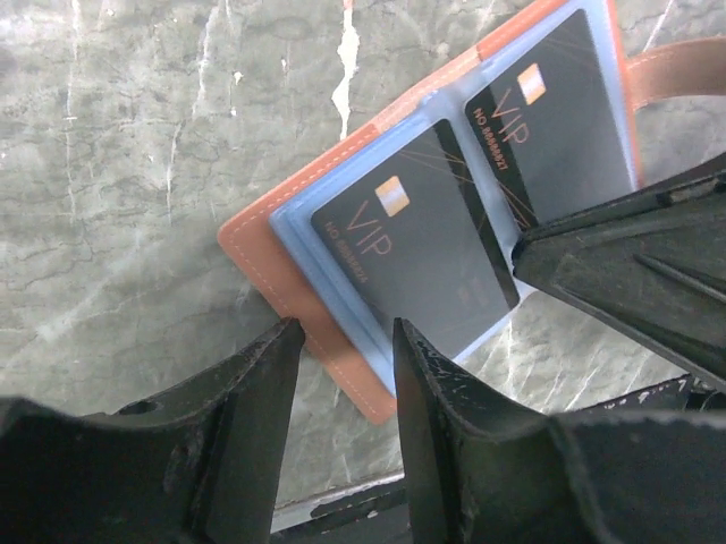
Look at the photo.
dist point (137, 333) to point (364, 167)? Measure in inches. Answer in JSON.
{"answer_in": 3.3}
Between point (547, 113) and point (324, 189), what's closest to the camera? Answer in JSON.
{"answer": "point (324, 189)"}
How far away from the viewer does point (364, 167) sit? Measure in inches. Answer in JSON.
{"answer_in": 5.3}
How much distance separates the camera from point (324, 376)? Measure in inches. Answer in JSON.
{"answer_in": 6.6}
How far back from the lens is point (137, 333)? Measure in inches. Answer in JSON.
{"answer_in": 5.2}
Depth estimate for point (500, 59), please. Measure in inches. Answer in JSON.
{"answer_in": 5.5}
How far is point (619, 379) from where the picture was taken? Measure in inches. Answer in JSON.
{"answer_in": 10.2}
